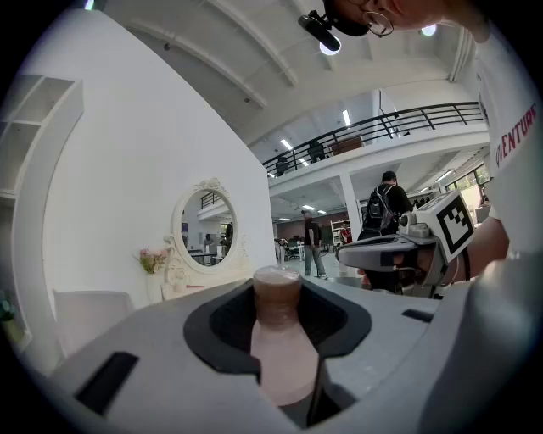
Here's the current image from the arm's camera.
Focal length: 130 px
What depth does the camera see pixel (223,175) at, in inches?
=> About 42.4in.
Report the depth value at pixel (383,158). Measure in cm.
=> Its depth is about 214.6cm.
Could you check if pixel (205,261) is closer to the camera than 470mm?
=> no
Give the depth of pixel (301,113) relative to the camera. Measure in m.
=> It's roughly 3.378m from the lens.
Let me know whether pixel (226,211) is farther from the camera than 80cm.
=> yes
